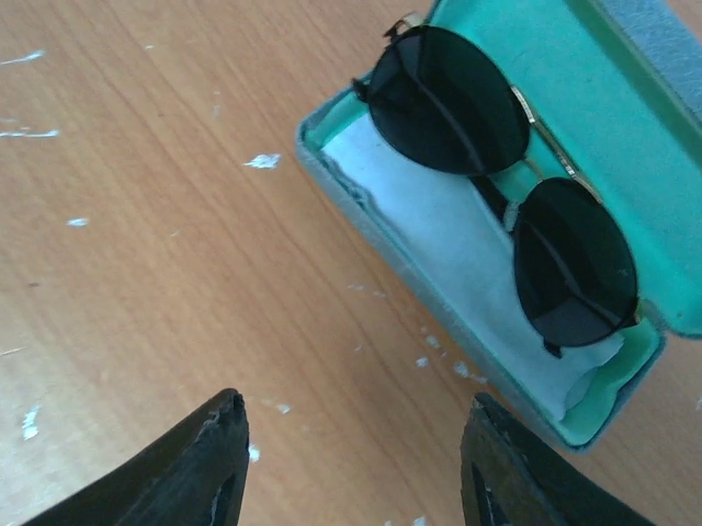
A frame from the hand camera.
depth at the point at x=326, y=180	16.1 cm
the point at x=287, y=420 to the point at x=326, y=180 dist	8.9 cm
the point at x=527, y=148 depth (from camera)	16.0 cm
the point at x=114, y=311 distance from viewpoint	15.0 cm
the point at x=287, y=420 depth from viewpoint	15.5 cm
